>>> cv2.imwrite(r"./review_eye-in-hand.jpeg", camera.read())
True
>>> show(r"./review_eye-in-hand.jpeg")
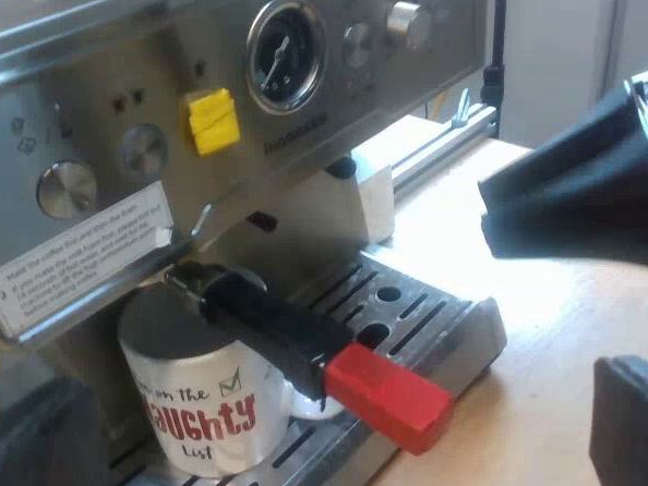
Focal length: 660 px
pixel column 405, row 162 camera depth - 72.2 cm
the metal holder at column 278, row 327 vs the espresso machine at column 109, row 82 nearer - the espresso machine
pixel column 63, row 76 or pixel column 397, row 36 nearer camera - pixel column 63, row 76
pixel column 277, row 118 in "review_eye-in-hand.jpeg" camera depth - 27.7 cm
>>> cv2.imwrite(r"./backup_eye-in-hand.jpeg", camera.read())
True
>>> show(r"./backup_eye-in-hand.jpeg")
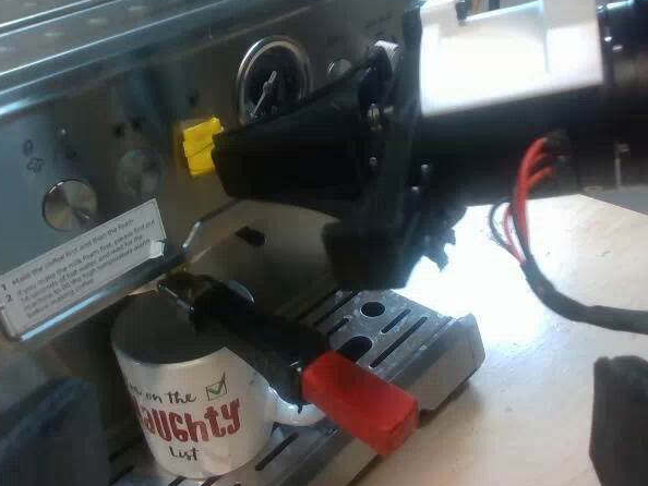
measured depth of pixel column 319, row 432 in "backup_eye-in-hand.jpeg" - 41.5 cm
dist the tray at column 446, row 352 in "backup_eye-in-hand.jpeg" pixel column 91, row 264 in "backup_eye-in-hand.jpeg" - 29.3 cm
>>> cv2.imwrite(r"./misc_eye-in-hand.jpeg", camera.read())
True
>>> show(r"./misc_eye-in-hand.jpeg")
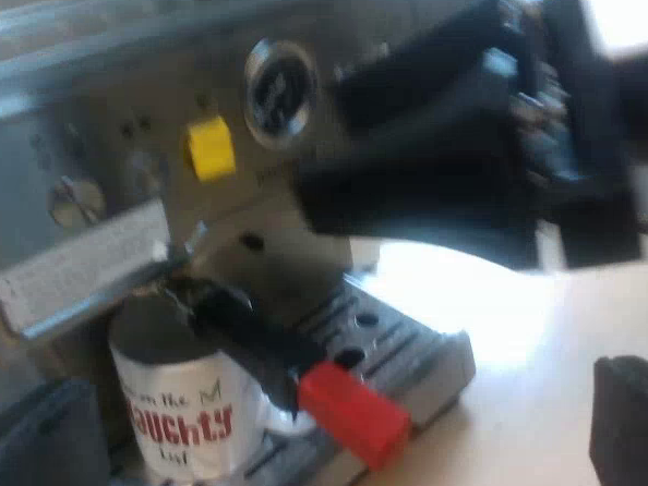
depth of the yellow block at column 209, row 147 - 27.2 cm
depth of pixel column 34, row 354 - 37.4 cm
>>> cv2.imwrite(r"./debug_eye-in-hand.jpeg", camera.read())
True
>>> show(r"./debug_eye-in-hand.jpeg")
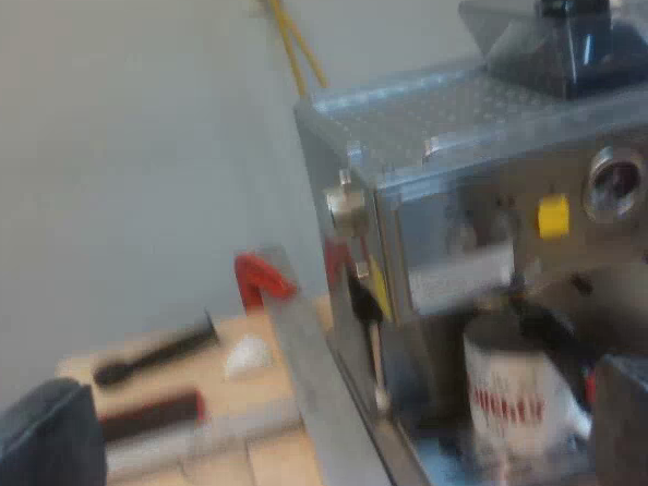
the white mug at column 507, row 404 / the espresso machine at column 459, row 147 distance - 21.5 cm
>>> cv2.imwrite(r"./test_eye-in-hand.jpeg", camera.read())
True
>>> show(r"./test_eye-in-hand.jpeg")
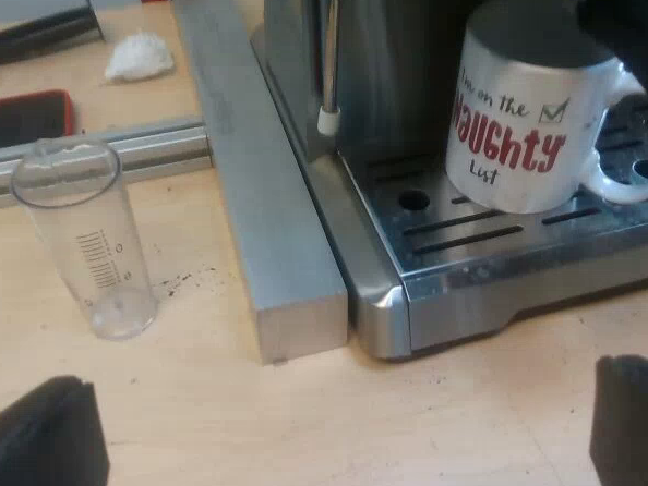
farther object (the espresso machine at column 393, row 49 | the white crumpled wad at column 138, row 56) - the white crumpled wad
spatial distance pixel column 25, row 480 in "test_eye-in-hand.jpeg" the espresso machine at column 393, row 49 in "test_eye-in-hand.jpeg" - 33.3 cm
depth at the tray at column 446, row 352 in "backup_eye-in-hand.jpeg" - 47.7 cm
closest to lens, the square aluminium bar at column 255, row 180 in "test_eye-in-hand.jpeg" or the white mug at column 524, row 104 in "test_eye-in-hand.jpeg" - the white mug
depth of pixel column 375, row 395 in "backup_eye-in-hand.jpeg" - 25.6 cm
